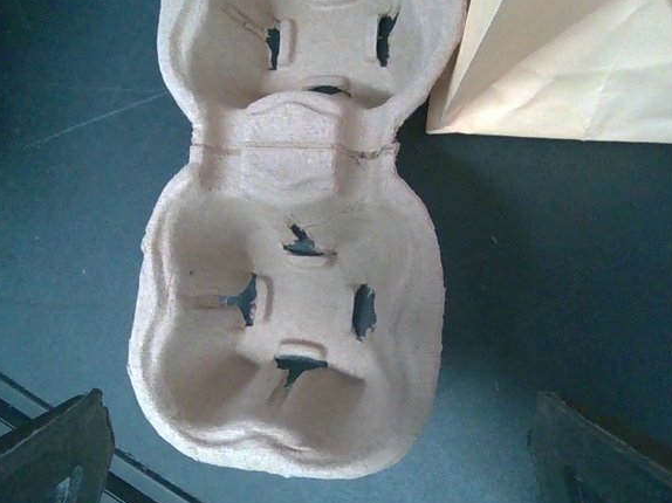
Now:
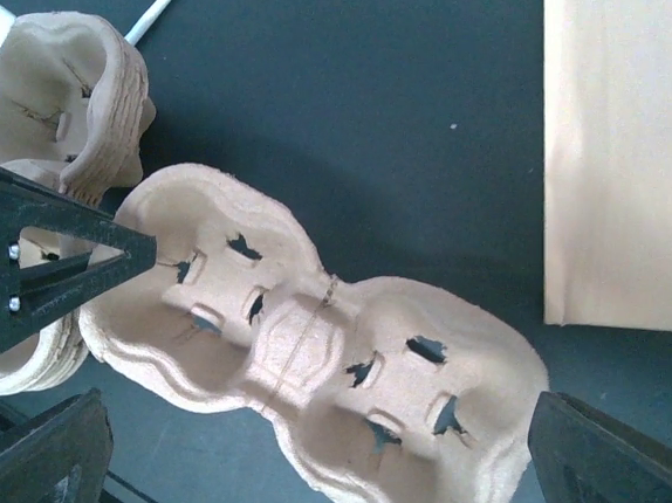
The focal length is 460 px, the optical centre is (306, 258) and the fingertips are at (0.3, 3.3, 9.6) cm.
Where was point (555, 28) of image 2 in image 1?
out of view
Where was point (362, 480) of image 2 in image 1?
[176, 294]
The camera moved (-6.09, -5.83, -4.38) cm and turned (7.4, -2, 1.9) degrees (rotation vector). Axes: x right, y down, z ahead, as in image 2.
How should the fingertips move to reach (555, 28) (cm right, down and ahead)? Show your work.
In image 1: out of view, so can't triangulate
Depth ≈ 23.4 cm
Right of the camera ≈ 12.9 cm
Down from the camera ≈ -11.9 cm
Offset = (right, down, depth) - fingertips = (12.9, -11.9, 23.4) - (0.3, 3.3, 9.6) = (12.6, -15.2, 13.8) cm
If I closed now, would that point be between the fingertips? no
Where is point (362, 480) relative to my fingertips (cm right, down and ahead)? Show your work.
In image 1: (176, 294)
Lens distortion: small
Without the rotation = (176, 294) rotated by (-7.4, 2, -1.9) degrees = (193, 358)
Shift in x = 193 - 362 = -169 px
Pixels from centre = 193 - 306 = -113 px
Depth = (focal length · move right - pixels from centre · move ahead) / shift = (460 · (-6.09) - (-113) · (-4.38)) / (-169) = (-2801.4 - 494.94) / (-169) = -3296.34 / (-169) = 19.5 cm
Right of the camera = (x - centre x) · depth / focal length = (362 - 306) · 19.5 / 460 = 2.4 cm
Down from the camera = (y - centre y) · depth / focal length = (480 - 258) · 19.5 / 460 = 9.4 cm
Offset = (right, down, depth) - fingertips = (2.4, 9.4, 19.5) - (0.3, 3.3, 9.6) = (2.1, 6.1, 9.9) cm
If I closed now, would that point be between the fingertips? no
